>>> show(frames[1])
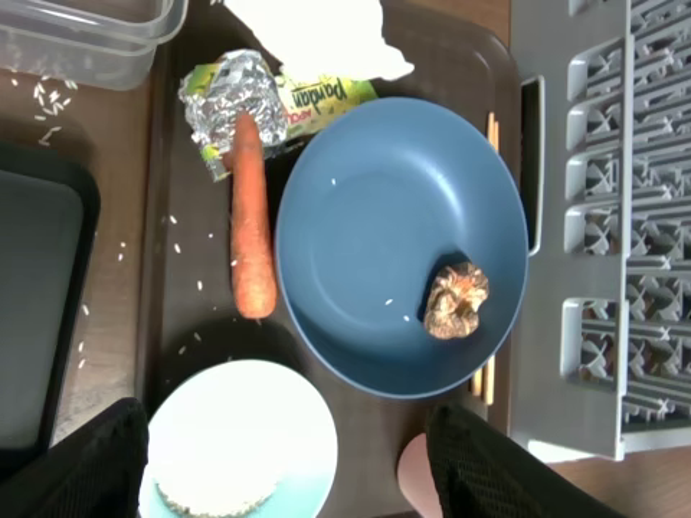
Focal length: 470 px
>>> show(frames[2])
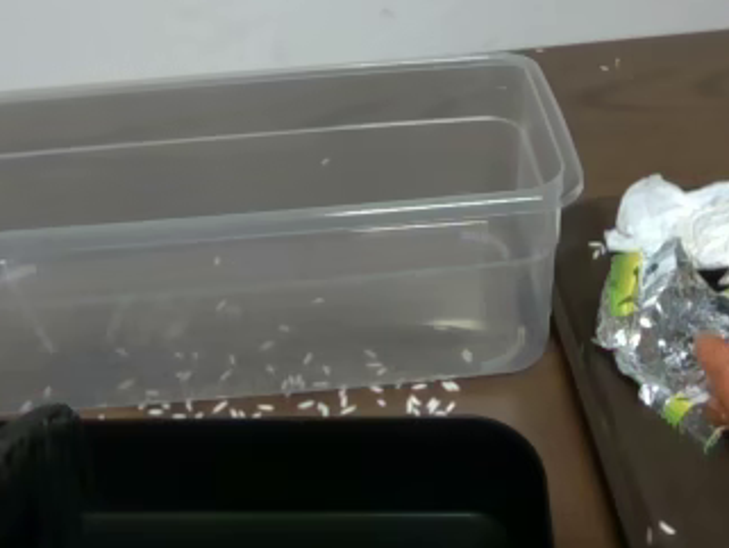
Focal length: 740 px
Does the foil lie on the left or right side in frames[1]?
left

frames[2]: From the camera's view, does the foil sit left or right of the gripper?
right

